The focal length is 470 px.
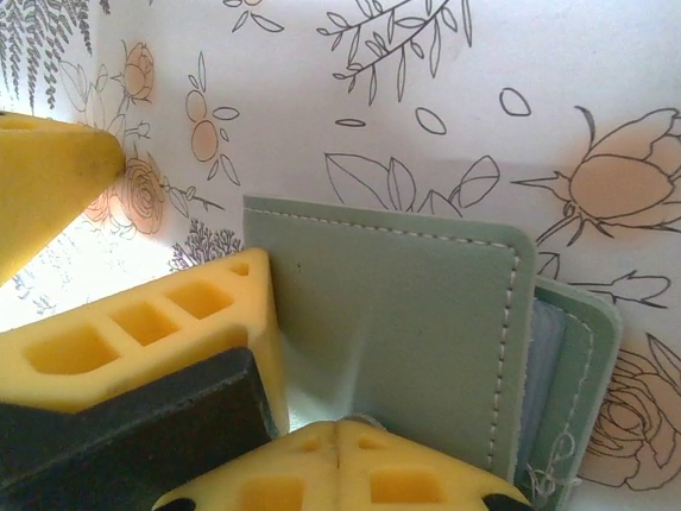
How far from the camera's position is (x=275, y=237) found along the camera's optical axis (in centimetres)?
10.4

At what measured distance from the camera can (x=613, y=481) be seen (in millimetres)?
78

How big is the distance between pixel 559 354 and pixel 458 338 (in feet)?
0.059

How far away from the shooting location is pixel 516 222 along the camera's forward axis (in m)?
0.081

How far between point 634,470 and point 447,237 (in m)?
0.050

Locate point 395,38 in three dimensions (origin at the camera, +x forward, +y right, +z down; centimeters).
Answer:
(8.9, 1.0, -4.1)

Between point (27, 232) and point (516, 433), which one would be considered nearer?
point (516, 433)

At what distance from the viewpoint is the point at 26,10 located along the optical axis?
191mm

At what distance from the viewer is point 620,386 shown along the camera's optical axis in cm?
7.5

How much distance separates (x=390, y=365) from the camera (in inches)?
3.33

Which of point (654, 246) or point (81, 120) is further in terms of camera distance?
point (81, 120)

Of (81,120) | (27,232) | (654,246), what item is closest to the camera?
(654,246)

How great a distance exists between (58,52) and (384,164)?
0.158 meters

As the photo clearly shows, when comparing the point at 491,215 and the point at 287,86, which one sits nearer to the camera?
the point at 491,215

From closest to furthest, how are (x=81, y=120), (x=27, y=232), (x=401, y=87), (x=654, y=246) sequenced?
1. (x=654, y=246)
2. (x=401, y=87)
3. (x=27, y=232)
4. (x=81, y=120)

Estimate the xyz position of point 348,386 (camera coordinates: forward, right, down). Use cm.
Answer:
(9.4, 0.2, 2.7)

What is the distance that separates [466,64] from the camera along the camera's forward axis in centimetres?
8.1

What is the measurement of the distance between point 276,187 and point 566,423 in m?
0.081

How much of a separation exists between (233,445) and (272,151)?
0.071 metres

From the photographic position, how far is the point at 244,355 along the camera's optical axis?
7.0 centimetres

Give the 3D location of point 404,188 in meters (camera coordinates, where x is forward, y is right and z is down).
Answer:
(0.094, 0.013, -0.013)

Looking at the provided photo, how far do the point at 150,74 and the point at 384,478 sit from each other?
5.24 inches

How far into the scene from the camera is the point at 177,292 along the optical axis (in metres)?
0.083
